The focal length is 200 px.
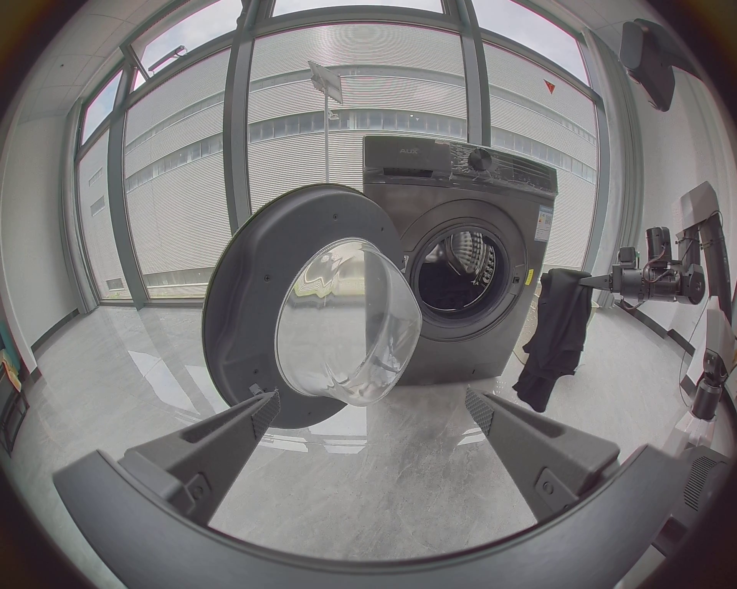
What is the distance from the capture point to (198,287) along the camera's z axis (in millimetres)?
1249

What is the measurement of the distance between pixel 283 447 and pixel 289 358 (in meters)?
0.497

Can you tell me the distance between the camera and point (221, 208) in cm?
103.3

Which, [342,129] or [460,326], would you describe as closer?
[460,326]

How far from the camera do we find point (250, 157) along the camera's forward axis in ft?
3.210

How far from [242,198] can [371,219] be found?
1.133 meters

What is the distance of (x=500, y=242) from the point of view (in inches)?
19.72

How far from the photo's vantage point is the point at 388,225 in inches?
15.26

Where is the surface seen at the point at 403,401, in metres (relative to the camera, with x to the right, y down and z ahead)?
(0.131, 0.404, 0.679)

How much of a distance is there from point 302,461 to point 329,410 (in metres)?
0.317

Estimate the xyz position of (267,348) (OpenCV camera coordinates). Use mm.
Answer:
(-126, 69, 230)

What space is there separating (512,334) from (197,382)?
134.0cm

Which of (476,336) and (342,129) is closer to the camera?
(476,336)

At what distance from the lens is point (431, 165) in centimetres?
41.5

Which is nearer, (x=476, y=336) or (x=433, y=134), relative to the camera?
(x=476, y=336)

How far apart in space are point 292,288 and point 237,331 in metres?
0.084

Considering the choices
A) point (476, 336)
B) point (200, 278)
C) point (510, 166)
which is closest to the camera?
point (510, 166)

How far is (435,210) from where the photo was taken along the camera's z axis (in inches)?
18.75

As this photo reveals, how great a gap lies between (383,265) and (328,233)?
12.7cm

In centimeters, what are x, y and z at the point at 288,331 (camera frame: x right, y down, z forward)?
(-10.2, 5.0, 24.4)

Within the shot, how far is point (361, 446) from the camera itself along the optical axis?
0.525 metres

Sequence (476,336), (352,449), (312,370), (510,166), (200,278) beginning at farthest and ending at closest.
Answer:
(200,278) → (476,336) → (352,449) → (510,166) → (312,370)

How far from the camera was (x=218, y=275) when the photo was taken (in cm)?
17.8
